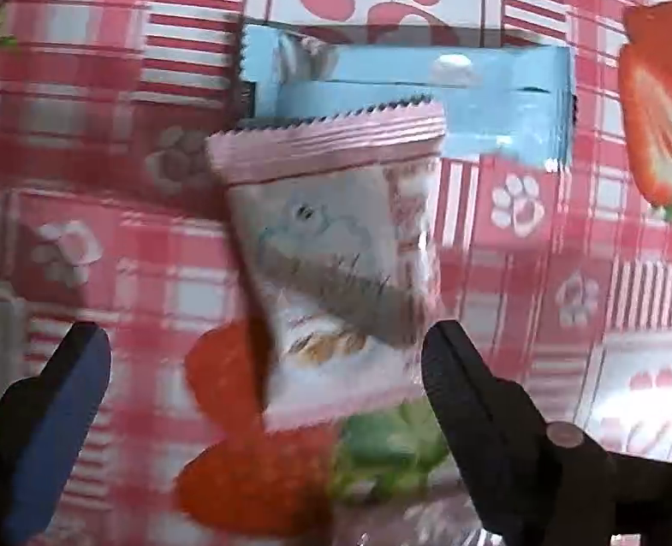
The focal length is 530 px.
1. How far does the camera sit from the point at (409, 151) (centimetres)?
Approx. 13.2cm
2. Not the pixel distance, the real one: how far is the point at (409, 151) from the point at (354, 432) (centimetres)?
Approx. 8.3cm
3. How far is the point at (665, 138) from where the picture was taken (centimetres)?
Approx. 15.9cm
4. Tell me which of the point at (418, 300) and the point at (22, 502) is more distant from the lens.
The point at (418, 300)
5. The point at (354, 432): less than 8cm from camera?
No
6. How much distance lies between the point at (665, 138) and the point at (22, 502), point to point (centimetres)?
Approx. 20.6cm
7. What distance is the point at (18, 54) from the camera at (centimetres)?
Approx. 11.6cm
